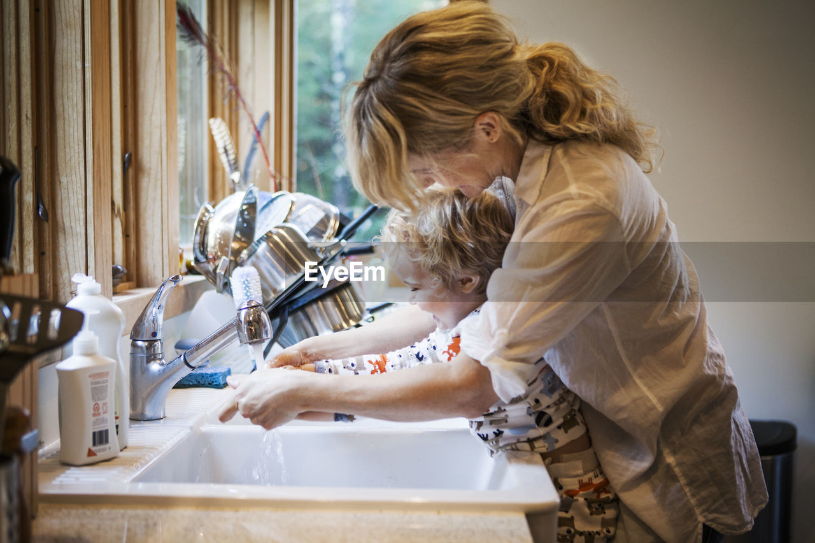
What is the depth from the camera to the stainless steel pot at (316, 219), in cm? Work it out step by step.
Edges: (287, 219), (339, 218)
True span parallel to the image plane: about 13.1 cm
Apparent span = sqrt((339 - 287)^2 + (219 - 218)^2) = 52 px
Focal length: about 630 px
Distance = focal length * true span / apparent span = 630 * 13.1 / 52 = 158.7 cm
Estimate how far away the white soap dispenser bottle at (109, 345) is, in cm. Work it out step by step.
Edges: (71, 278), (128, 434)
True span parallel to the image plane: about 24.0 cm
Apparent span = sqrt((128 - 71)^2 + (434 - 278)^2) = 166 px
Distance = focal length * true span / apparent span = 630 * 24.0 / 166 = 91.1 cm
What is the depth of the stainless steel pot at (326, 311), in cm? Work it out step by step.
Edges: (278, 343), (361, 298)
True span parallel to the image plane: about 22.5 cm
Apparent span = sqrt((361 - 278)^2 + (343 - 298)^2) = 94 px
Distance = focal length * true span / apparent span = 630 * 22.5 / 94 = 150.8 cm
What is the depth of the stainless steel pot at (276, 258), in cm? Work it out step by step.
Edges: (263, 302), (321, 255)
True span parallel to the image plane: about 16.8 cm
Apparent span = sqrt((321 - 263)^2 + (302 - 255)^2) = 75 px
Distance = focal length * true span / apparent span = 630 * 16.8 / 75 = 141.1 cm
